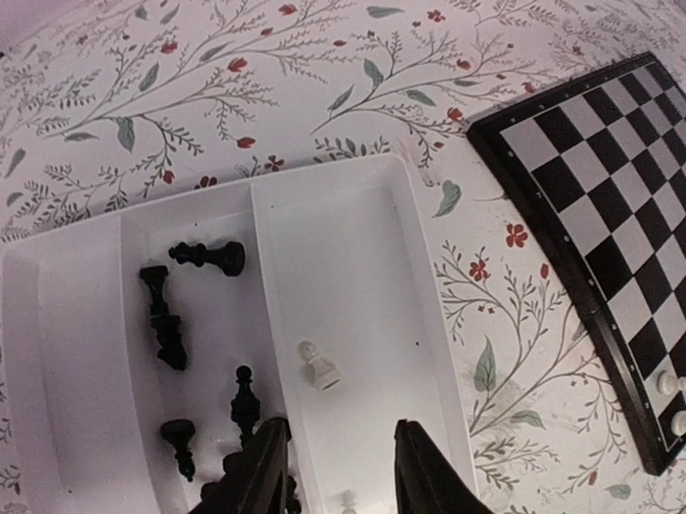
[request] Could you estimate how far pixel x=598, y=150 is from the camera? Reply in plain English.
[reply] 21.1 cm from the camera.
[request] Which has the larger depth value, pixel x=102, y=420 or pixel x=112, y=18? Reply in plain English.
[reply] Pixel x=112, y=18 lies farther out.
[request] Depth estimate for pixel x=119, y=338, please. Reply in plain English.
[reply] Pixel x=119, y=338 sits about 19.5 cm away.
[request] What's the distance from my viewpoint to pixel x=64, y=350? Reply in plain English.
[reply] Around 19.2 cm.
[request] Distance of pixel x=112, y=18 relative to pixel x=212, y=265? Reply in plain English.
[reply] My estimate is 30.3 cm.
[request] i need the depth for pixel x=212, y=265
Reply in plain English.
[reply] Somewhere near 20.3 cm.
[request] How far is it from pixel x=64, y=350 over to pixel x=598, y=150? Reply in plain English.
[reply] Somewhere around 39.6 cm.
[request] how far between pixel x=119, y=338 and pixel x=102, y=420
Reply in plain English.
[reply] Around 5.6 cm, point to point.
